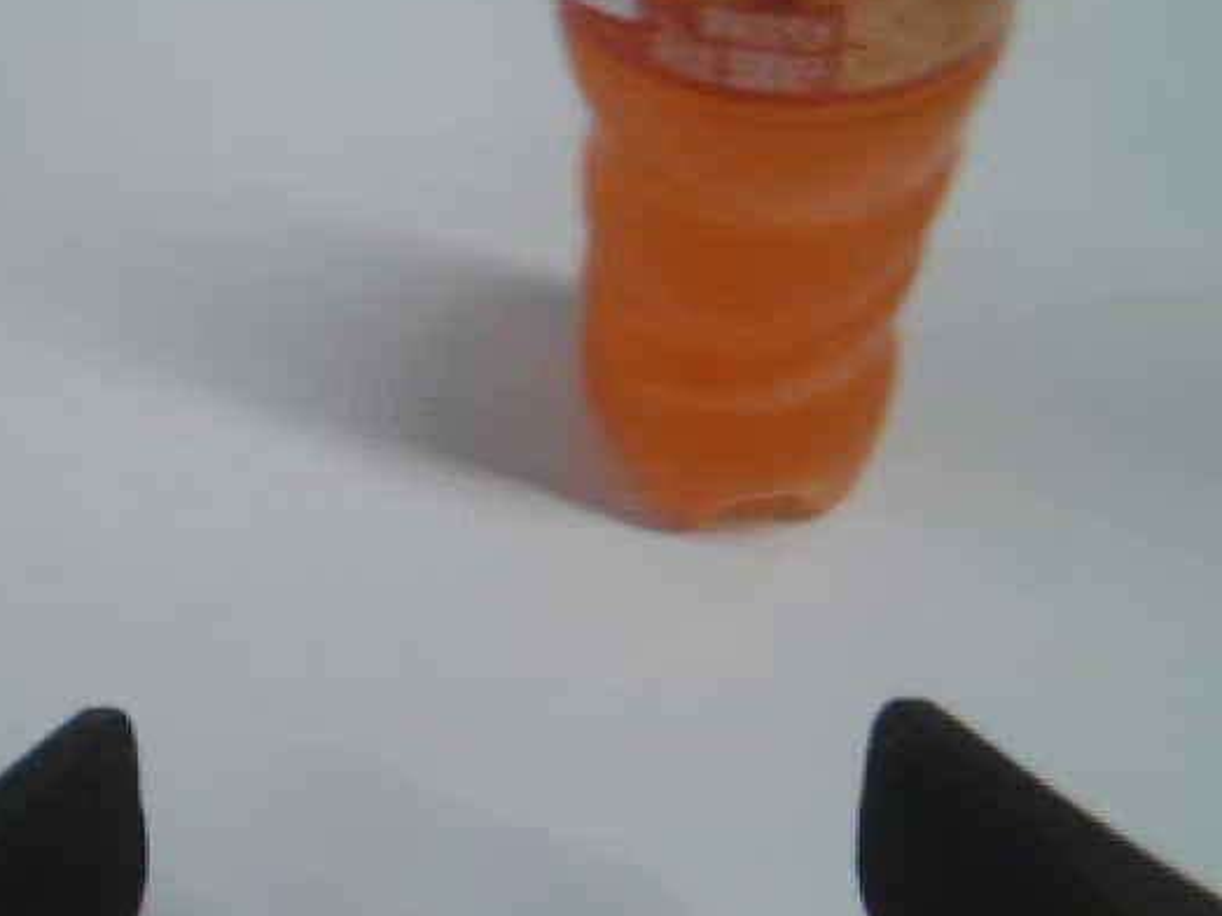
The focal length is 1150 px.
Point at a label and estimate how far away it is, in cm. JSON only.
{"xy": [779, 12], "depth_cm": 12.5}
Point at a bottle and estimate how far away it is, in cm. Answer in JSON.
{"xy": [783, 82], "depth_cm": 13.2}
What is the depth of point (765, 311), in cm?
17.1
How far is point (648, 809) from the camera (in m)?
0.193
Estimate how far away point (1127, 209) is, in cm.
25.1
